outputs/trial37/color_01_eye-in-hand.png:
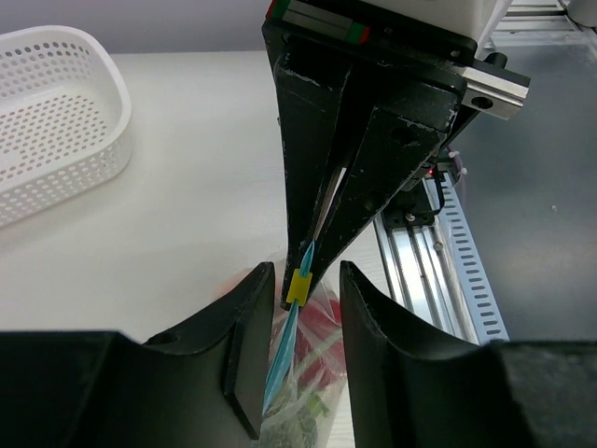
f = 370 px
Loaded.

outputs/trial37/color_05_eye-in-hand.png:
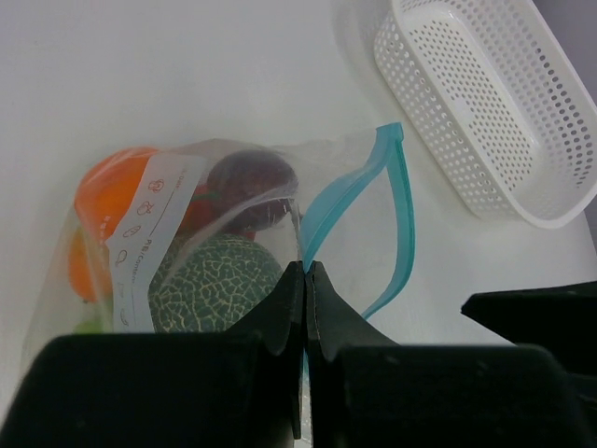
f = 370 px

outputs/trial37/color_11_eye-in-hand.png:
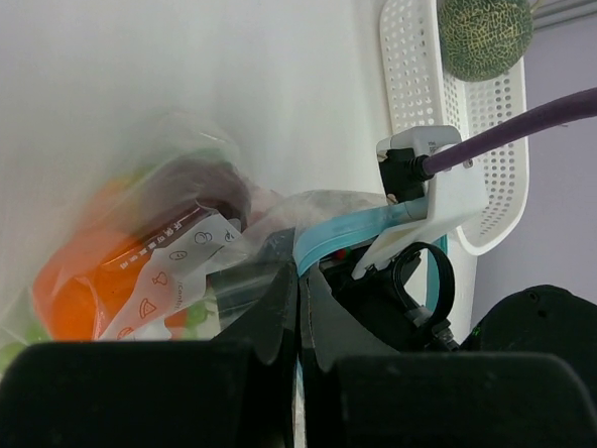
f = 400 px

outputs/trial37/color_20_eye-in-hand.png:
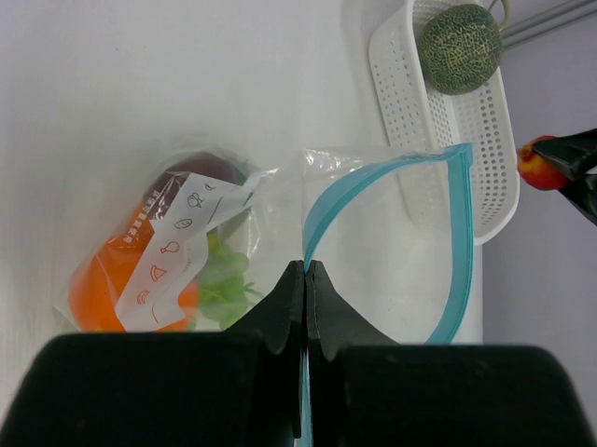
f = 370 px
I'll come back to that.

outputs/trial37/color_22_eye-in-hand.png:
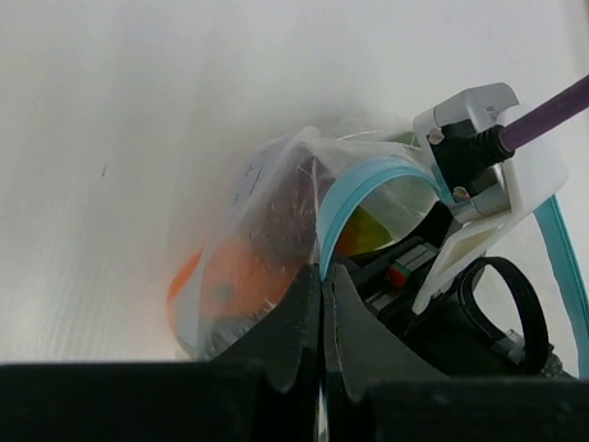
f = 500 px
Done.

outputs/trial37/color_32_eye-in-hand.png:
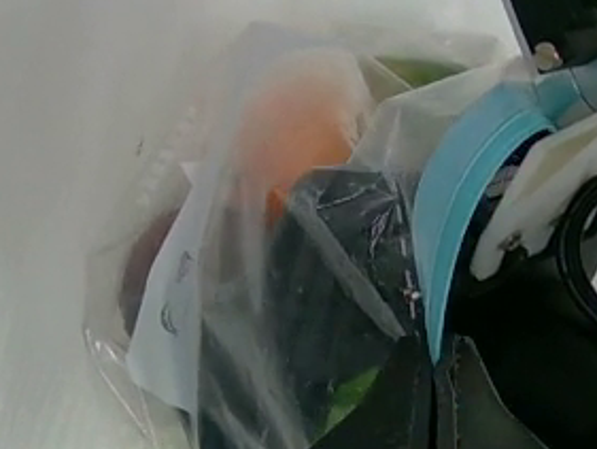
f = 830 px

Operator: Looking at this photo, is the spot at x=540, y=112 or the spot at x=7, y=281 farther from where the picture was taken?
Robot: the spot at x=7, y=281
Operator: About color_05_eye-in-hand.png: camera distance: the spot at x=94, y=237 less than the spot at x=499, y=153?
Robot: yes
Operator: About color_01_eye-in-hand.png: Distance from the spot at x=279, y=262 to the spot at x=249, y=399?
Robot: approximately 36.8 cm
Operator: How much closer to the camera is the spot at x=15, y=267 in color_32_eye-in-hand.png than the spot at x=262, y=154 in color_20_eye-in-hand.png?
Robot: 9.9 cm
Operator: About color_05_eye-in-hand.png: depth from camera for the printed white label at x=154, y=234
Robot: approximately 22.9 cm
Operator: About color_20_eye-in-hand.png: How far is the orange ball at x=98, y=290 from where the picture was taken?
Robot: approximately 22.6 cm
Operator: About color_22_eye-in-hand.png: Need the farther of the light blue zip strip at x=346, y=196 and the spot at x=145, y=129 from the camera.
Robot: the spot at x=145, y=129
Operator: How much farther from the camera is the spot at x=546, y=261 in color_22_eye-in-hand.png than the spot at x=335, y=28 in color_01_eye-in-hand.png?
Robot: 33.4 cm
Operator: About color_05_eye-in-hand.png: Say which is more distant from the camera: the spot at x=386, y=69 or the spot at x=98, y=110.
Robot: the spot at x=386, y=69
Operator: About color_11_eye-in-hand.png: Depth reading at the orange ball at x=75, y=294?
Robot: approximately 22.1 cm
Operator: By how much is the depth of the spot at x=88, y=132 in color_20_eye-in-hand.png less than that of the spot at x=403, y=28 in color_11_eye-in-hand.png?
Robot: 14.5 cm
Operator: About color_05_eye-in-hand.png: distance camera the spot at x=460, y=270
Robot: approximately 46.6 cm
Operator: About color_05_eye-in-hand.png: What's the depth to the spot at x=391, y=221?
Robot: approximately 44.1 cm
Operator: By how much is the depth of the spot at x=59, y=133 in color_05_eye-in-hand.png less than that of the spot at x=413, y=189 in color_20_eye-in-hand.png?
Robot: 17.9 cm
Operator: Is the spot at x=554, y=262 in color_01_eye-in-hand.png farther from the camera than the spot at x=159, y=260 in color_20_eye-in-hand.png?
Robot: yes
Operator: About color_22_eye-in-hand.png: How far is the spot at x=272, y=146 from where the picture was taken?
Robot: approximately 33.0 cm
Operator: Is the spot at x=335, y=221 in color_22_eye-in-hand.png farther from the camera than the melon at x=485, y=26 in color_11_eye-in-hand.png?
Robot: no
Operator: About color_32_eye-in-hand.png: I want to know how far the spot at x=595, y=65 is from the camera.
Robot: approximately 14.5 cm
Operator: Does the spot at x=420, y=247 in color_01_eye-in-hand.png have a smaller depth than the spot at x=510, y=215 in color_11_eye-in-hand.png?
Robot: yes
